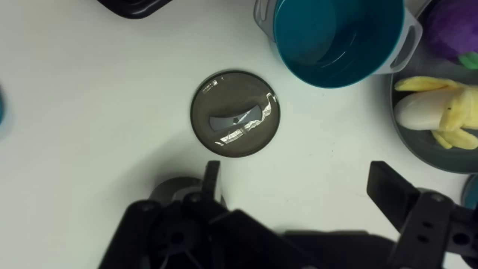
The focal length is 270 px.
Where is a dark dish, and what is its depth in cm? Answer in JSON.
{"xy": [418, 144], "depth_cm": 35.1}
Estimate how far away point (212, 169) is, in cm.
14.3
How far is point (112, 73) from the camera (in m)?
0.324
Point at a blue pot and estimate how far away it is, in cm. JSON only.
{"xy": [337, 41], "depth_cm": 31.5}
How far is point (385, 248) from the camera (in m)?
0.088
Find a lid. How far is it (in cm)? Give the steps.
Location: (235, 113)
Edges: (189, 113), (280, 113)
Size in pixels = 280 - 189 = 91 px
True size ~ 11.4 cm
Depth = focal length * true size / size in pixels = 270 * 11.4 / 91 = 33.8 cm
